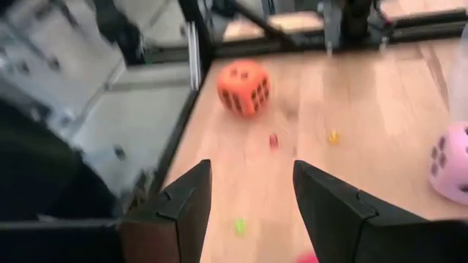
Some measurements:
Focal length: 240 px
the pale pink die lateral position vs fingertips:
right 24.5 cm
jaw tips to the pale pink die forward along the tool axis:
15.4 cm
